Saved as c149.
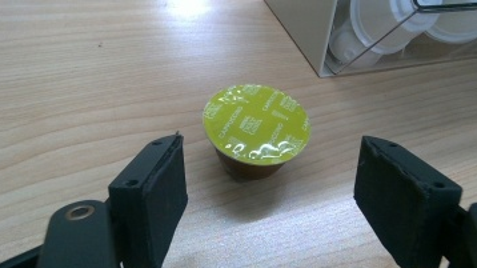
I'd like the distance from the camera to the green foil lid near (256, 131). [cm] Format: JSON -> {"value_cm": 13.7}
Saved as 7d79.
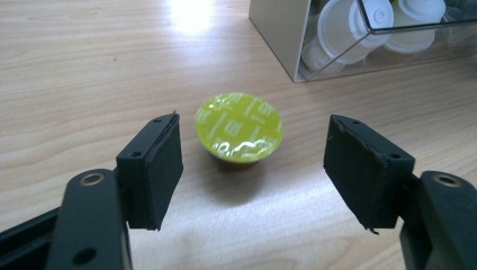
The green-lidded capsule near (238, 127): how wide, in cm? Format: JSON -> {"value_cm": 5.1}
